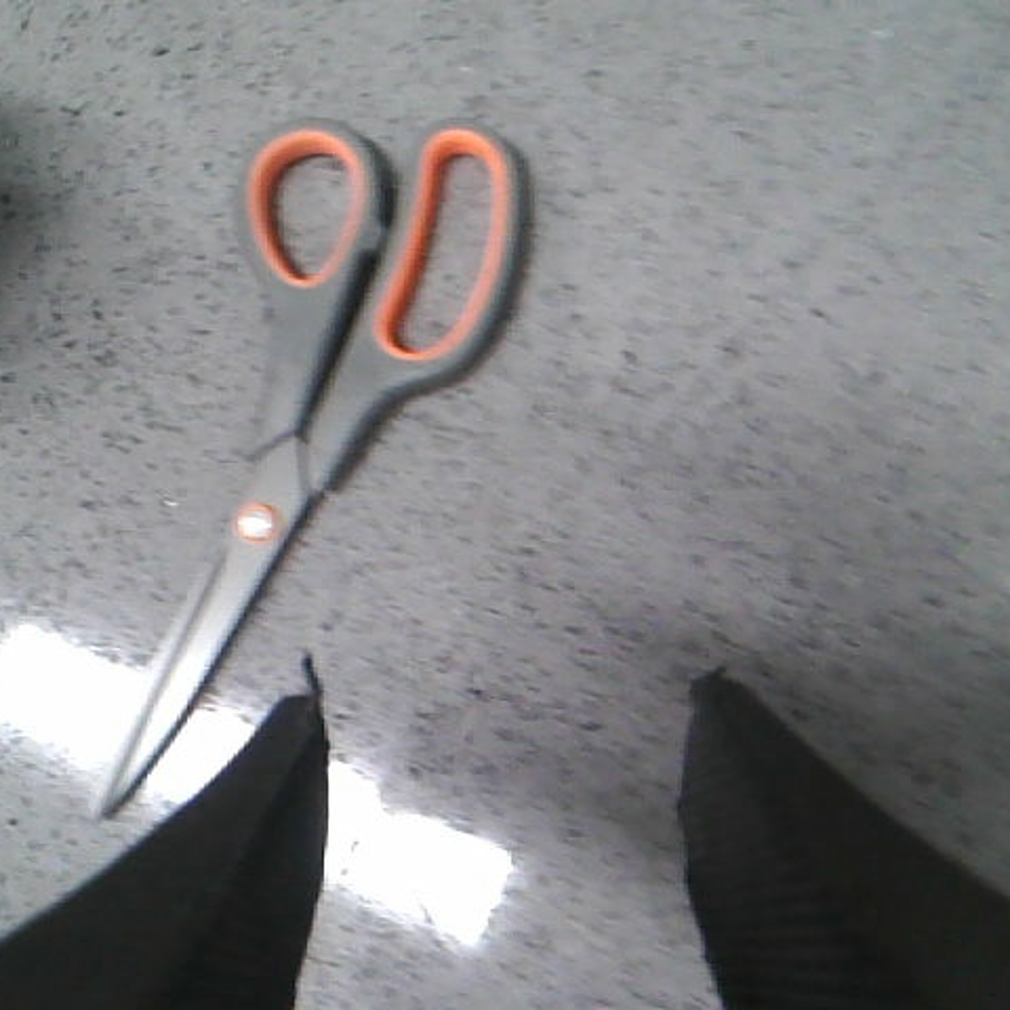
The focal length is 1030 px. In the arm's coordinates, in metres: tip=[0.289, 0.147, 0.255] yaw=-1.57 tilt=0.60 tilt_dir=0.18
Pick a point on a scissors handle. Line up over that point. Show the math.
Scissors handle: at (377, 369)
Spot straight below the gripper: (586, 741)
Error right in the image ≈ -0.048 m
Error up in the image ≈ 0.093 m
Image right, in the arm's axes = (cos(yaw), sin(yaw)) = (cos(-1.57), sin(-1.57)) = (0.001, -1.000)
Image up, in the arm's axes = (-sin(yaw), cos(yaw)) = (1.000, 0.001)
Move = error right × image right + error up × image up = -0.048 × (0.001, -1.000) + 0.093 × (1.000, 0.001) = (0.093, 0.048) m
Goal = tip + move = (0.289, 0.147) + (0.093, 0.048) = (0.382, 0.195) m
Length of the move = √(0.093² + 0.048²) = 0.105 m
Lined up to begin with (within 0.02 m)? 0.105 ≥ 0.02, so no
